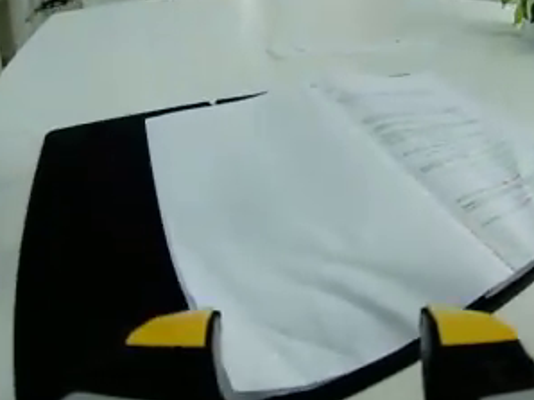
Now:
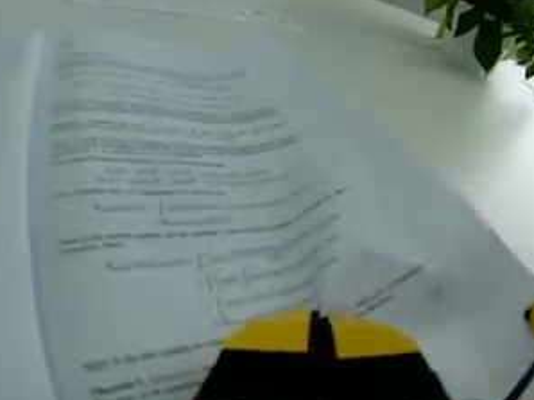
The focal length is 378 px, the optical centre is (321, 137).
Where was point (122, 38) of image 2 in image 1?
[355, 79]
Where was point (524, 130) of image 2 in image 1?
out of view
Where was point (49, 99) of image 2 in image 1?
[358, 118]
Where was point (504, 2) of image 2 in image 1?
out of view
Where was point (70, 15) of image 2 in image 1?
[296, 68]
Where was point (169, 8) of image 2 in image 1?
[347, 50]
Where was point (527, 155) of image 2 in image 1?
out of view
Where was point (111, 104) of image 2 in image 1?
[389, 115]
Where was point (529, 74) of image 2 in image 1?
out of view
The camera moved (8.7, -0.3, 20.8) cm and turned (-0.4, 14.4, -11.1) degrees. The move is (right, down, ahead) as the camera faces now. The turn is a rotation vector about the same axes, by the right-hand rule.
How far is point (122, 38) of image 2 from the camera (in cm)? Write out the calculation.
Match in image 1: (355, 79)
Lens distortion: too large to triangulate
Estimated depth ≈ 24.1 cm
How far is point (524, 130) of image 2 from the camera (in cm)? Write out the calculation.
Match in image 1: out of view, so can't triangulate
Estimated depth ≈ 52.4 cm
